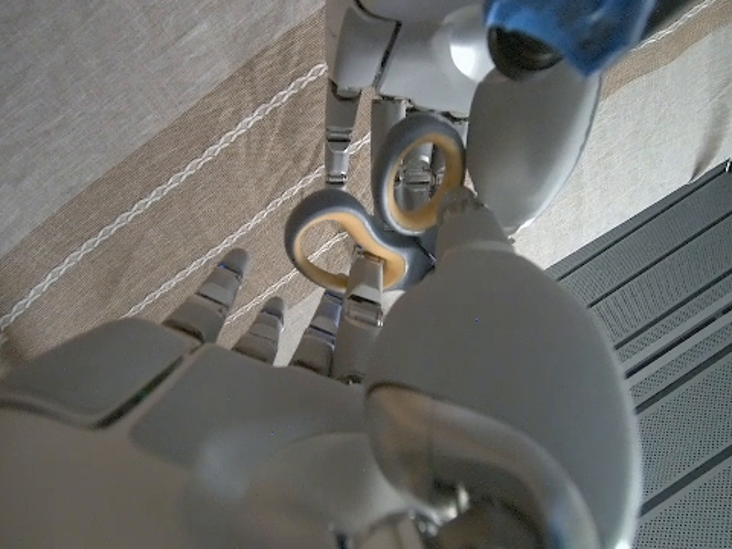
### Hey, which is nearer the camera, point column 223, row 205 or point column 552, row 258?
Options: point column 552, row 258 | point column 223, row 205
point column 223, row 205

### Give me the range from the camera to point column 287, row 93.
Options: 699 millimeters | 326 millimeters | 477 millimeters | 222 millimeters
477 millimeters

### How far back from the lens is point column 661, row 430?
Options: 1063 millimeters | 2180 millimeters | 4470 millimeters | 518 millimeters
1063 millimeters

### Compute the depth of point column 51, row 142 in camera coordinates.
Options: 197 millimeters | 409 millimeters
409 millimeters

